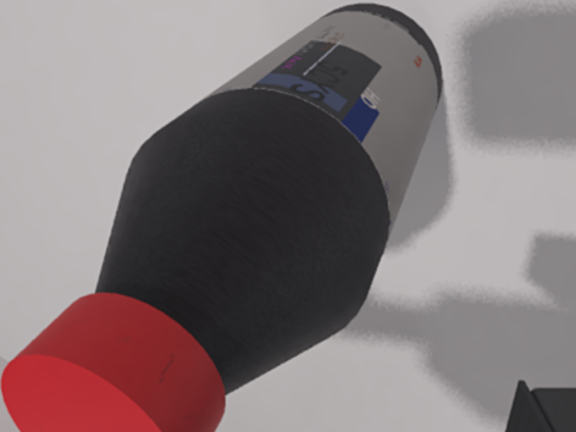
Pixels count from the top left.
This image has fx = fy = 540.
Q: distance from camera to point (53,1)?
a) 13.0 centimeters b) 7.1 centimeters c) 3.9 centimeters d) 23.6 centimeters
A: d)
Q: which of point (469,421) and the bottle at (232,249) does the camera see from farther away
a) the bottle at (232,249) b) point (469,421)
A: b)
Q: Which is the far one, point (410,228) or point (359,92)?
a) point (410,228) b) point (359,92)
A: a)
Q: Checking: how far is point (557,201) from my camera right now?
a) 12.7 centimeters b) 52.8 centimeters c) 20.4 centimeters d) 32.8 centimeters
A: c)
Q: how far between the bottle at (232,249) and point (410,228)
a) 15.7 centimeters b) 7.9 centimeters
A: a)
Q: From the camera, how far is point (393,158)?
a) 24.9 centimeters b) 100.7 centimeters c) 50.1 centimeters d) 12.4 centimeters
A: d)
Q: What is the depth value of point (165,175)?
a) 9.6 centimeters b) 4.7 centimeters c) 19.7 centimeters d) 40.5 centimeters
A: a)
Q: From point (53,1), how far is point (359,92)?
a) 120.5 centimeters b) 63.7 centimeters c) 17.8 centimeters d) 33.7 centimeters
A: c)
